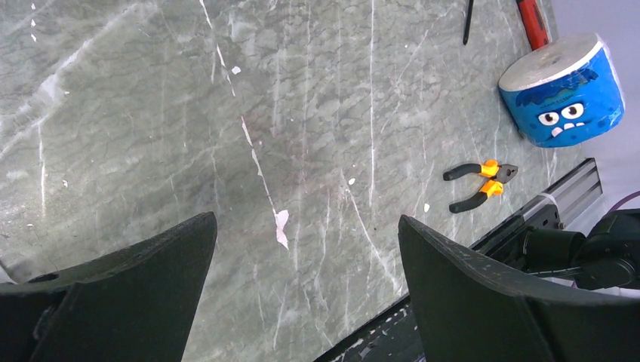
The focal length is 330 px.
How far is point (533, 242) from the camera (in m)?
0.433
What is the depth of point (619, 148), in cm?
56.7
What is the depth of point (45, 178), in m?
0.197
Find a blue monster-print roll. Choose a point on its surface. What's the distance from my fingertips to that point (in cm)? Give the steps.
Where the fingertips would meet: pixel (305, 221), depth ≈ 14.9 cm
Blue monster-print roll: pixel (558, 86), depth ≈ 37.8 cm
Forward = object depth − fingertip depth = 37.8 − 14.9 = 22.9 cm
Right of the fingertips ≈ 28.8 cm
Down from the fingertips ≈ -13.1 cm
Straight-line distance = √(forward² + right² + down²) = √(22.9² + 28.8² + (-13.1)²) = 39.1 cm
